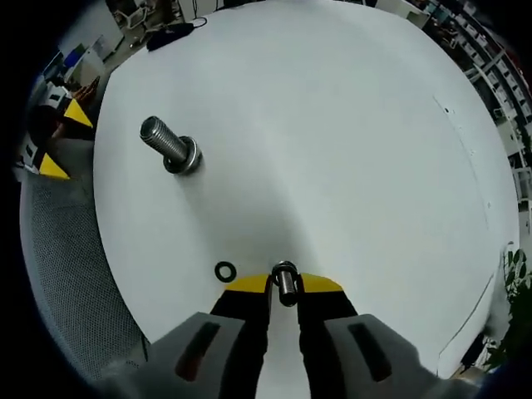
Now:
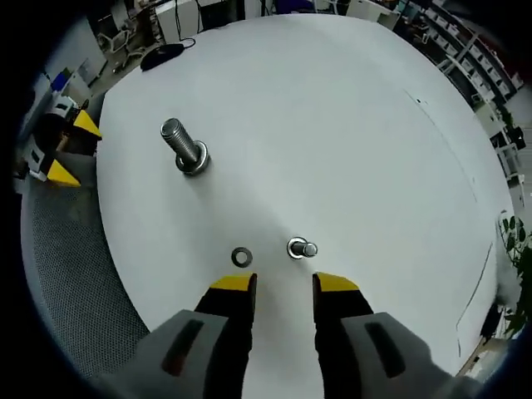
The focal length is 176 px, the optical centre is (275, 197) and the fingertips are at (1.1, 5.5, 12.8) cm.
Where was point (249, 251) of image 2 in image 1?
[233, 265]
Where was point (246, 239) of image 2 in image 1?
[235, 241]
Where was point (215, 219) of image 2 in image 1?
[205, 222]
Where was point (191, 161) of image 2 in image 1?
[179, 161]
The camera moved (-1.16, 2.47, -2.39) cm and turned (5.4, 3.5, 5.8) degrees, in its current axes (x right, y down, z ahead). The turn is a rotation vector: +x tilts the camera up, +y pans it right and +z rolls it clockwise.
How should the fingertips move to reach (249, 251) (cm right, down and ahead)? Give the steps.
Same point in image 1: (233, 265)
Lens distortion: too large to triangulate
Estimated depth ≈ 15.5 cm
Right of the camera ≈ -2.4 cm
Down from the camera ≈ 5.0 cm
From the fingertips = (right, down, depth) - fingertips = (-2.4, 5.0, 15.5) - (1.1, 5.5, 12.8) = (-3.5, -0.5, 2.7) cm
Is that point where the fingertips would close? no
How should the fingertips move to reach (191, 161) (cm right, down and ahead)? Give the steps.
Same point in image 1: (179, 161)
Lens distortion: too large to triangulate
Estimated depth ≈ 15.5 cm
Right of the camera ≈ -8.3 cm
Down from the camera ≈ -3.5 cm
From the fingertips = (right, down, depth) - fingertips = (-8.3, -3.5, 15.5) - (1.1, 5.5, 12.8) = (-9.4, -9.0, 2.7) cm
Is that point where the fingertips would close? no
